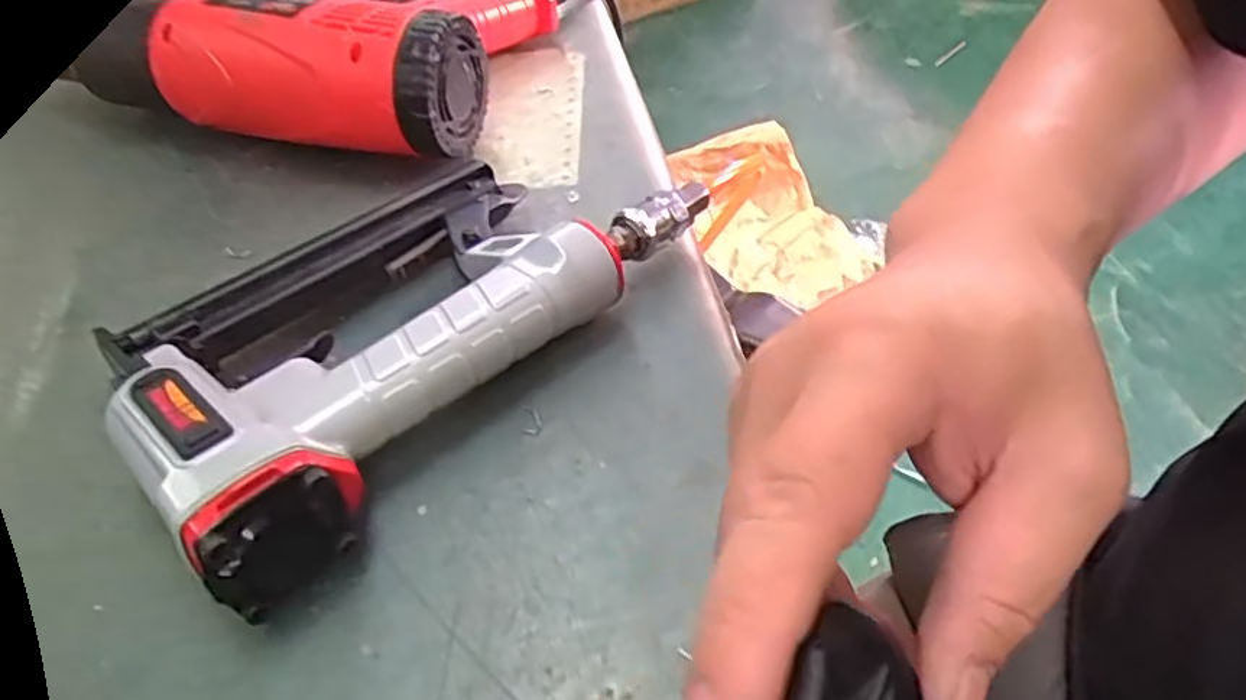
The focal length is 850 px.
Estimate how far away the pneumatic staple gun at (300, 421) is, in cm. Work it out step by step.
Opposite edges: (207, 589), (704, 184)
True size ≈ 25.2 cm
Apparent size = sqrt((704 - 207)^2 + (589 - 184)^2) = 641 px
Distance = focal length * true size / apparent size = 850 * 25.2 / 641 = 33.4 cm
